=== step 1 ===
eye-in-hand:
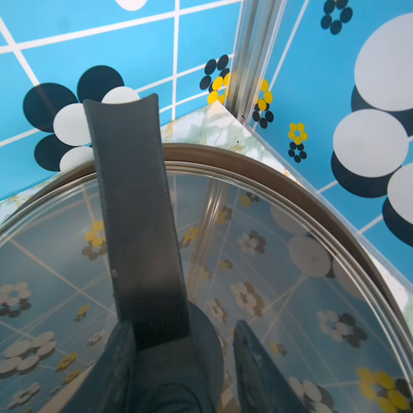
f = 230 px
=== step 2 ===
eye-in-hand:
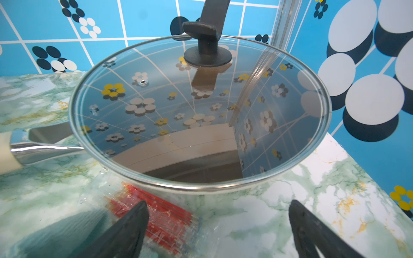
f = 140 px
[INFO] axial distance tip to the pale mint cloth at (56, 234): 0.021 metres
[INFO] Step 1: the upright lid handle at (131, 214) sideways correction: Left 0.021 metres
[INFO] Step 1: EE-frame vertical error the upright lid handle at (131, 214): Up 0.039 metres
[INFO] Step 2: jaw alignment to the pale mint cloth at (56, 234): Left 0.161 metres, down 0.068 metres
